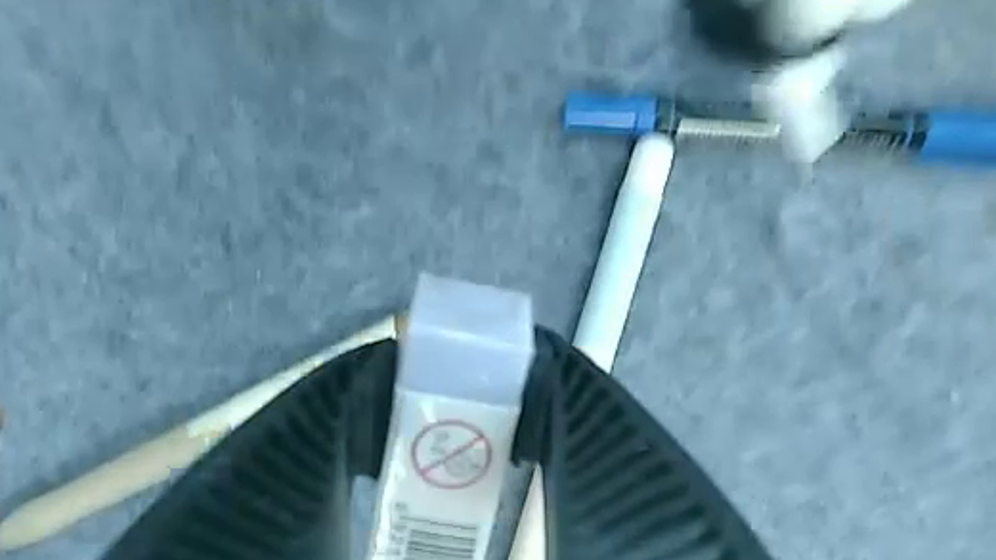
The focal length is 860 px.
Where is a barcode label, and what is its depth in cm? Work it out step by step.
Position in the image: (448, 492)
Edges: (376, 518), (489, 539)
Size in pixels = √((489 - 376)² + (539 - 518)²) = 115 px
Physical size ≈ 1.7 cm
Distance from the camera = focal length × physical size / size in pixels = 860 × 1.7 / 115 = 12.7 cm
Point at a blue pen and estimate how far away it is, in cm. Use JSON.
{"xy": [989, 138], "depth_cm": 24.0}
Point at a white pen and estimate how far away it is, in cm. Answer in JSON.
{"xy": [606, 287], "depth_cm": 24.1}
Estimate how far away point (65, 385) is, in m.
0.247
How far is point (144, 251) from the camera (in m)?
0.246
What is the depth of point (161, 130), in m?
0.245
